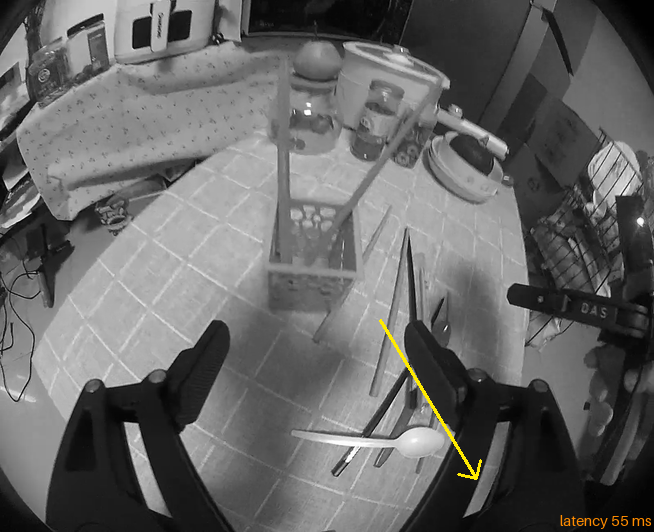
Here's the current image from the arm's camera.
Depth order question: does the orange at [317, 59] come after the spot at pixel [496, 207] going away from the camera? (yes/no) No.
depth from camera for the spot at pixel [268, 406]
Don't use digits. Two hundred four millimetres.
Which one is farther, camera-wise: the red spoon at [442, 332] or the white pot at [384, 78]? The white pot.
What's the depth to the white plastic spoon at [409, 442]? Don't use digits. One hundred ninety-seven millimetres.
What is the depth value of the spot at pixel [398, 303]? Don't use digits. Two hundred eighty-two millimetres.
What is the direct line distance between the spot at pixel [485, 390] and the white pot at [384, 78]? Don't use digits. Four hundred fifty-six millimetres.
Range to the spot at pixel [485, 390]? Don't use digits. Sixty-one millimetres.
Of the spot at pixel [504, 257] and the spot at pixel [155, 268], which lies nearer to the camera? The spot at pixel [155, 268].
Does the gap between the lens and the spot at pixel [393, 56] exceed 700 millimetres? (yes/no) No.
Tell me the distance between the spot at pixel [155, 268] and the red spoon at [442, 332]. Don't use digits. Three hundred forty-seven millimetres.
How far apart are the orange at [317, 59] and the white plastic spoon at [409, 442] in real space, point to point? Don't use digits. Five hundred one millimetres.
